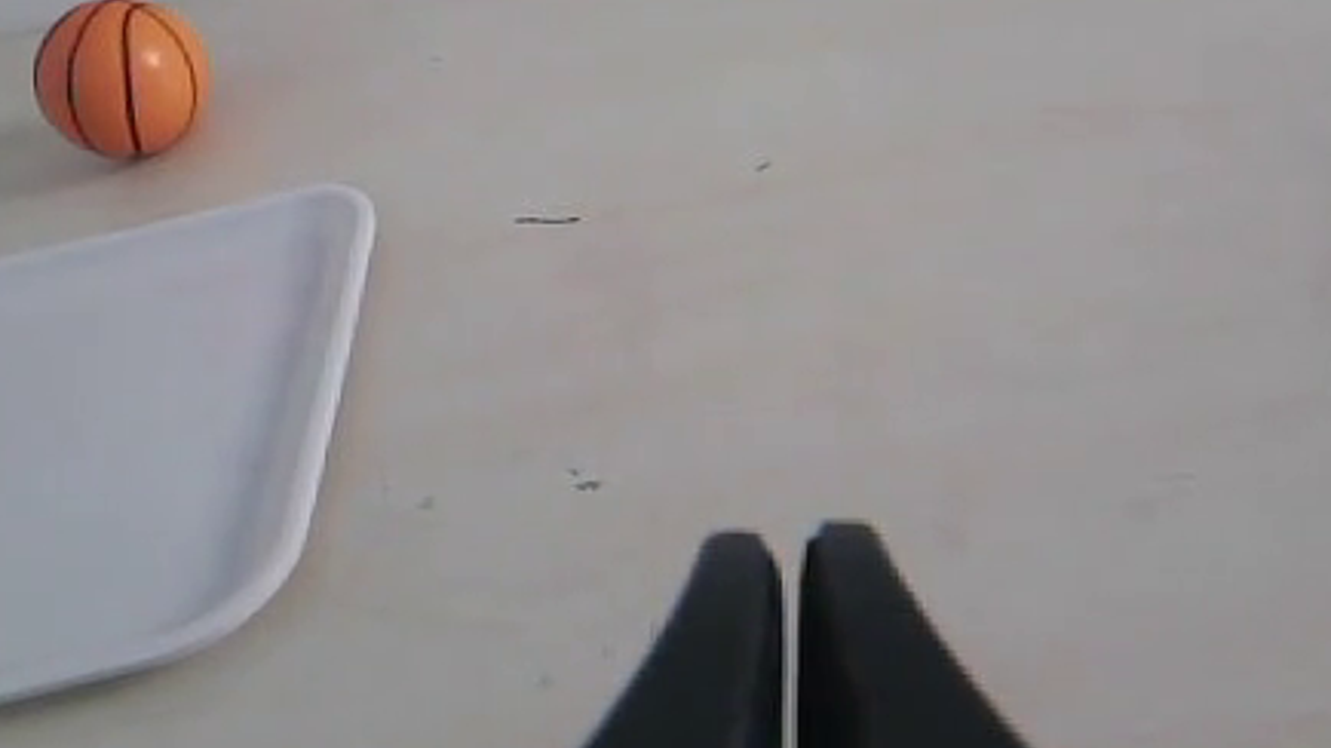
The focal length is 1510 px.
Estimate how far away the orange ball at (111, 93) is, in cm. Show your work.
Actual span ~ 5.6 cm
Edge pixels: (86, 145), (156, 5)
Span in pixels = sqrt((156 - 86)**2 + (145 - 5)**2) = 157 px
Depth = focal length * actual span / span in pixels = 1510 * 5.6 / 157 = 53.9 cm
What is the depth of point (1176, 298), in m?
0.387
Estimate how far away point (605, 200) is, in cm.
48.4
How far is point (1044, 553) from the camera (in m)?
0.332
